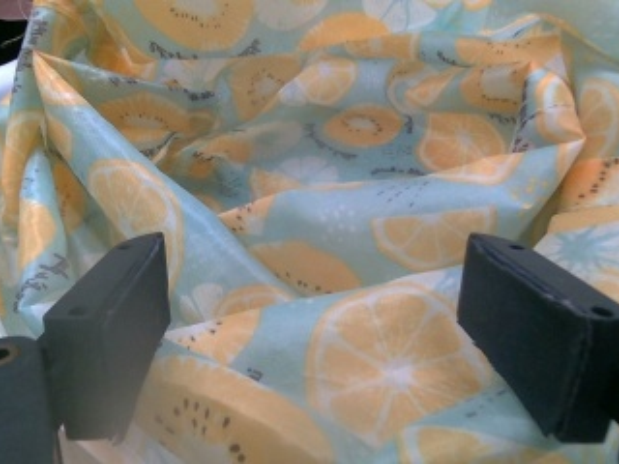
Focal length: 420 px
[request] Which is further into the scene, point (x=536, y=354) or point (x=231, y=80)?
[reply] Point (x=231, y=80).
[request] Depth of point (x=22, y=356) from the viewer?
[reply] Approx. 2.2in.
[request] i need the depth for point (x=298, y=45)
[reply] Approx. 9.7in.
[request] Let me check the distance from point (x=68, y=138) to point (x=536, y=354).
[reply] Approx. 7.3in.
